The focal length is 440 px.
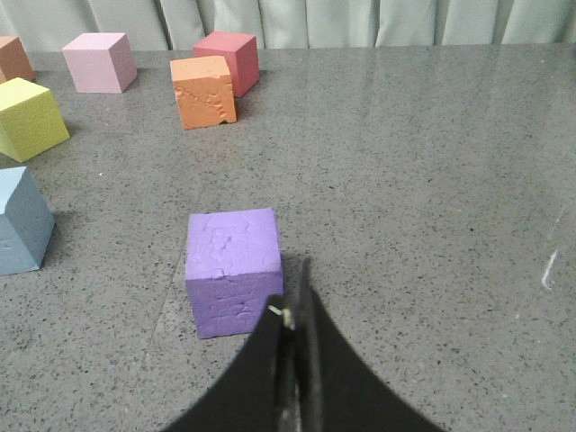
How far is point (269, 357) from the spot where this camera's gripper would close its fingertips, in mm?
35

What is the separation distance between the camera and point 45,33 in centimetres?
71.6

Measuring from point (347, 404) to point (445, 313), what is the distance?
26.4 cm

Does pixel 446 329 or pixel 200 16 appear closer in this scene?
pixel 446 329

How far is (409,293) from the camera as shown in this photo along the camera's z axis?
321 millimetres

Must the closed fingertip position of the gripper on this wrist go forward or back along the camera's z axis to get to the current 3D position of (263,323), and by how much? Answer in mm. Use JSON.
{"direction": "back", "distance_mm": 21}

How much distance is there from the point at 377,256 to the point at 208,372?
15.4 centimetres

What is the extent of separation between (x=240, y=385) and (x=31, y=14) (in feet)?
2.641

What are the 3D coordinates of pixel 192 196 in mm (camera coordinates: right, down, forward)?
(-88, -8, 419)

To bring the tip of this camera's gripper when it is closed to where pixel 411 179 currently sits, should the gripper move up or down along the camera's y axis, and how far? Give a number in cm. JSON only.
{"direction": "up", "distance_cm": 5.7}

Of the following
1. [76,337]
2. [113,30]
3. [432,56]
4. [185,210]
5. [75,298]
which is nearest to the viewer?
[76,337]

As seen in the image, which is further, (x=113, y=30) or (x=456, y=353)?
(x=113, y=30)

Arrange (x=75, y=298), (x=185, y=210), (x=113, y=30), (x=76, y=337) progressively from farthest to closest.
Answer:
(x=113, y=30) → (x=185, y=210) → (x=75, y=298) → (x=76, y=337)

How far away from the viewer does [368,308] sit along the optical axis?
313 mm

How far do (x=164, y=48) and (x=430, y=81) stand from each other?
416 millimetres

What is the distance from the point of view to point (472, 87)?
1.868ft

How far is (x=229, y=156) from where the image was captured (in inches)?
18.53

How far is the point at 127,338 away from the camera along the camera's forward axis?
0.991ft

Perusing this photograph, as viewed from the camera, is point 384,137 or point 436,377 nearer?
point 436,377

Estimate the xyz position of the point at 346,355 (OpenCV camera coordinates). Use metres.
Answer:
(0.011, 0.028, 0.082)

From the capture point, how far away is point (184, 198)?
0.417 metres

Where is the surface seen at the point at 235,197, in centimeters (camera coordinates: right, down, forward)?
(-4.7, -0.7, 41.5)

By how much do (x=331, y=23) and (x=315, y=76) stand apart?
12.0 centimetres

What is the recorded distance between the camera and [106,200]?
1.379ft

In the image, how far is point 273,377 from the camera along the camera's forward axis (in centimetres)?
7.6

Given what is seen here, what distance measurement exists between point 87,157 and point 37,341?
0.229 metres

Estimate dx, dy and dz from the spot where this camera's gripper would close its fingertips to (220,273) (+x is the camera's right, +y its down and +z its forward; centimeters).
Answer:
(-4.1, 0.9, 14.9)
